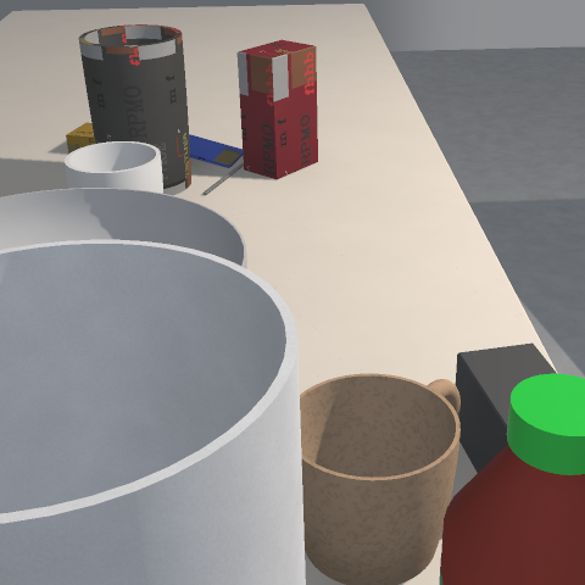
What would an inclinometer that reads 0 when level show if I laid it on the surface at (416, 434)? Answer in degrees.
~85°.
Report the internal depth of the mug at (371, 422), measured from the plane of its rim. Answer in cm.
~7 cm.
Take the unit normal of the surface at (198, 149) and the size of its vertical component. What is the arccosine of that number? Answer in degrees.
~11°.
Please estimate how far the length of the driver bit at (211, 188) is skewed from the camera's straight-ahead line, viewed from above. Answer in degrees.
~23°.
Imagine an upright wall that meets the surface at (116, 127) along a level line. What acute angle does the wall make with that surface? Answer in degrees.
~1°.
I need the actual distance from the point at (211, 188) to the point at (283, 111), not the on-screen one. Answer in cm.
~10 cm.
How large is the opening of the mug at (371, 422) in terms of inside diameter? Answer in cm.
~7 cm.
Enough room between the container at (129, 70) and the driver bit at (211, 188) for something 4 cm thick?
No.
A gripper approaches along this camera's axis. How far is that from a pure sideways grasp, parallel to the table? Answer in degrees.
~28°.
